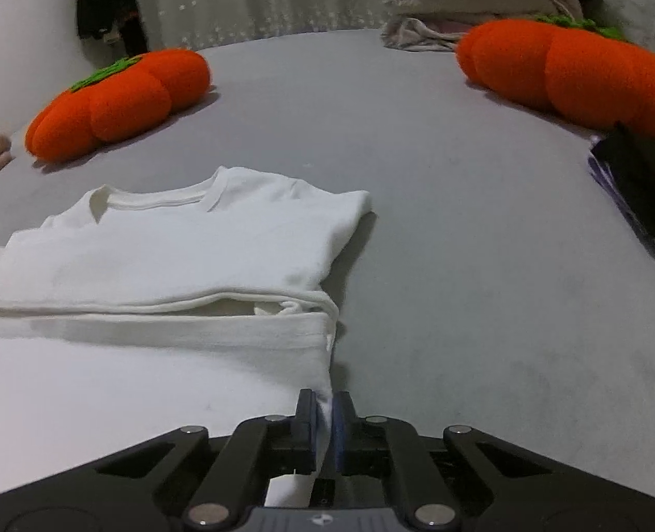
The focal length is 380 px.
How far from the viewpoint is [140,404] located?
166 mm

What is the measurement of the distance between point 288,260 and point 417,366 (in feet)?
0.291

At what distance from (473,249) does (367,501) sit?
176mm

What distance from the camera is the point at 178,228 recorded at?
0.278m

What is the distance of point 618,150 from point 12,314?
0.522 metres

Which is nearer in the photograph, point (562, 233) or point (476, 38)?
point (562, 233)

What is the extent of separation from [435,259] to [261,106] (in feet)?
1.365

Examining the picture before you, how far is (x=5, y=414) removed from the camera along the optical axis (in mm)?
164

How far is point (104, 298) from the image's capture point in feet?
0.704

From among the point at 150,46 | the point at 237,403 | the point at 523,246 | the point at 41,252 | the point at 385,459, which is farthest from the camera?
the point at 150,46

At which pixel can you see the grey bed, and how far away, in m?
(449, 210), 0.277 m

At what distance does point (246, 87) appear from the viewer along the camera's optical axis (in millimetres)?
649

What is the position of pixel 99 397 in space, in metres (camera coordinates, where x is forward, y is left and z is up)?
(0.171, 0.123, -0.067)

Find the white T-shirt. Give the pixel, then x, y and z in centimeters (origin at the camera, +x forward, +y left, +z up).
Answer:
[133, 262], at (24.9, 13.7, 0.5)

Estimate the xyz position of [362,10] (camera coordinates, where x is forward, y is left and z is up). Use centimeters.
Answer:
(197.8, -21.6, 158.2)

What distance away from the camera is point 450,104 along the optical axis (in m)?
0.469

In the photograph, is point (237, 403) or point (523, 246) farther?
point (523, 246)

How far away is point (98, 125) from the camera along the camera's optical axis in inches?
19.17

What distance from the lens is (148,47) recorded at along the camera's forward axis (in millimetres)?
2230
